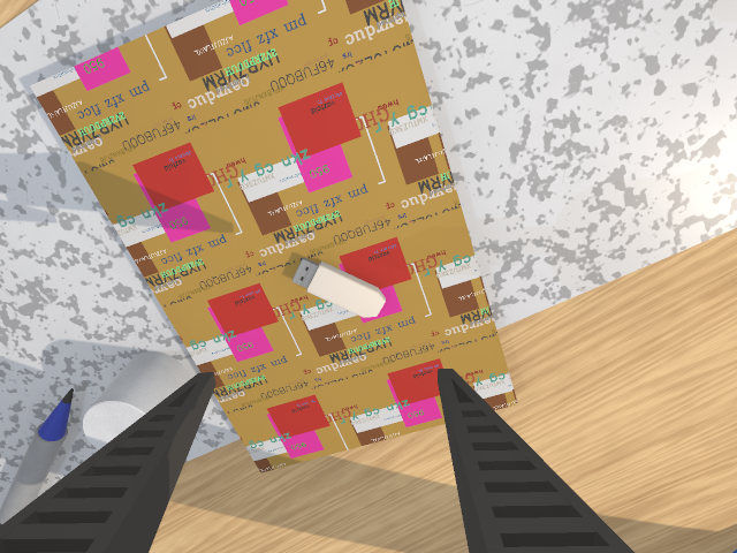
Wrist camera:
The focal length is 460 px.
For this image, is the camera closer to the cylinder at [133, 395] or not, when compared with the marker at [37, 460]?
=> Yes
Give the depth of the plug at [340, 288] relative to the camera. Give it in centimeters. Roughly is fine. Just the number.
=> 24
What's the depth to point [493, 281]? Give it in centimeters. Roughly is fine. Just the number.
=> 26
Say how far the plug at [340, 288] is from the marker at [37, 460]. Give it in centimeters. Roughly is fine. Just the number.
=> 23
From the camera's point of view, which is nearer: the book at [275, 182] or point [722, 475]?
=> book at [275, 182]
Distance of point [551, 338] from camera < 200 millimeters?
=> No
